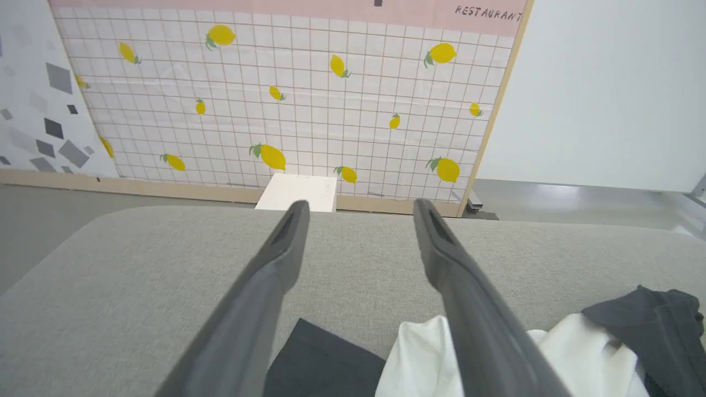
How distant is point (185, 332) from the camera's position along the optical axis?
24.8cm

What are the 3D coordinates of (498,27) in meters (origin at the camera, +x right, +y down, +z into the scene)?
(0.384, -0.422, 0.684)

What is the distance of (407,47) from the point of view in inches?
28.12

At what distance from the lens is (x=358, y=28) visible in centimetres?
69.4

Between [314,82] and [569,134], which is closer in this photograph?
[314,82]

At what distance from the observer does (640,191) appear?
1.16 meters

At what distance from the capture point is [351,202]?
3.261 ft

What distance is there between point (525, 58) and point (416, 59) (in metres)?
0.44

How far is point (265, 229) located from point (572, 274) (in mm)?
416

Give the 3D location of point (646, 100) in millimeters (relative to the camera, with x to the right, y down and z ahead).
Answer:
(1098, -333, 937)

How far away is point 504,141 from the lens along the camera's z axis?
41.02 inches

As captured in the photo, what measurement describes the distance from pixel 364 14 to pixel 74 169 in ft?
3.73

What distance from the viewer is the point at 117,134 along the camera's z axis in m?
0.86

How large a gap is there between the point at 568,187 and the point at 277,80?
126.2 centimetres

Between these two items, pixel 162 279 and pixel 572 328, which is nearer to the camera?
pixel 572 328

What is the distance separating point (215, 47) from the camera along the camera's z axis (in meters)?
0.72

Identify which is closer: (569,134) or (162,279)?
(162,279)

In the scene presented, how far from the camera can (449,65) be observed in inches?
28.94

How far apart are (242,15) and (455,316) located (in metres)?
0.83

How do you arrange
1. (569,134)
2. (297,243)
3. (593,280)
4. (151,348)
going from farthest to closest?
(569,134), (593,280), (151,348), (297,243)

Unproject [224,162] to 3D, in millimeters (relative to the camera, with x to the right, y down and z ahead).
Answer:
(-432, -93, 915)

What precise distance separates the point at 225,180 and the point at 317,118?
1.357ft

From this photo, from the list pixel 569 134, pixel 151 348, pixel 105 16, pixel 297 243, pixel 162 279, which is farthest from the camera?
pixel 569 134
